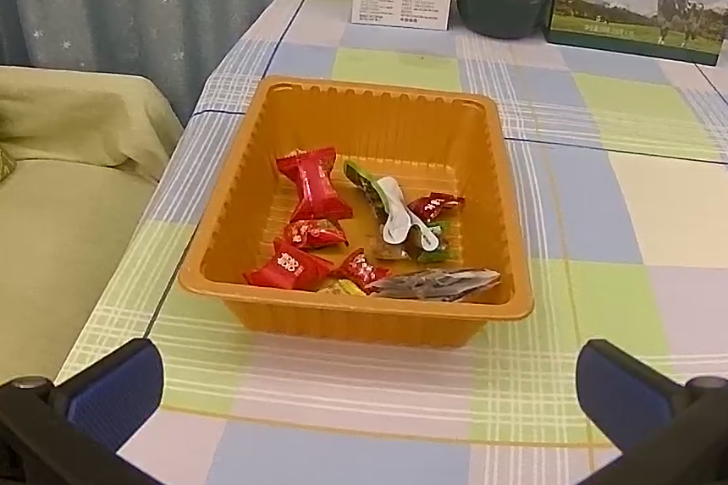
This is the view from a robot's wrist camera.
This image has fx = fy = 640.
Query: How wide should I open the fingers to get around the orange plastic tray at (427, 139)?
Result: 21.3 cm.
